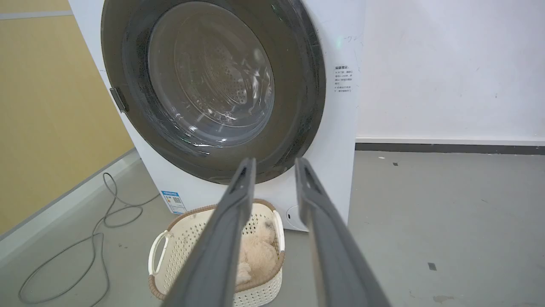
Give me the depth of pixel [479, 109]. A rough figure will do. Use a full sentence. Pixel [479, 109] has a depth from the camera of 793 mm.
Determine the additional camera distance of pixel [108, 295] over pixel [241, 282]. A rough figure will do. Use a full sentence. The camera's distance to pixel [108, 295] is greater than its distance to pixel [241, 282] by 150 mm.
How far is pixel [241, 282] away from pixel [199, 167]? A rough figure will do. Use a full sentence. The vector from pixel [241, 282] to pixel [199, 167] has a length of 295 mm.
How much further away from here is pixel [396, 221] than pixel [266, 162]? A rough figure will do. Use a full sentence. With pixel [266, 162] set to zero depth, pixel [396, 221] sits at 172 mm.
